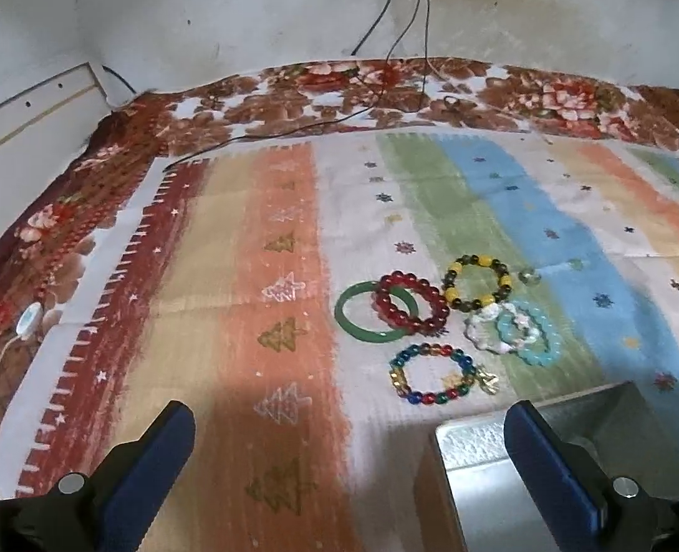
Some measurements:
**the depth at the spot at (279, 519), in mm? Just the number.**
193

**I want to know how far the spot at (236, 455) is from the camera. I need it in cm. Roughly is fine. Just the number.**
23

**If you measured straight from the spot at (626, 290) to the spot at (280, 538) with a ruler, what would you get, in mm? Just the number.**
409

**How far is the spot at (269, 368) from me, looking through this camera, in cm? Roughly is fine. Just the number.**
30

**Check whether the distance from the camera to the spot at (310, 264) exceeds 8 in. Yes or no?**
yes

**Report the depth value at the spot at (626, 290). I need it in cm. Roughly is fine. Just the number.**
34

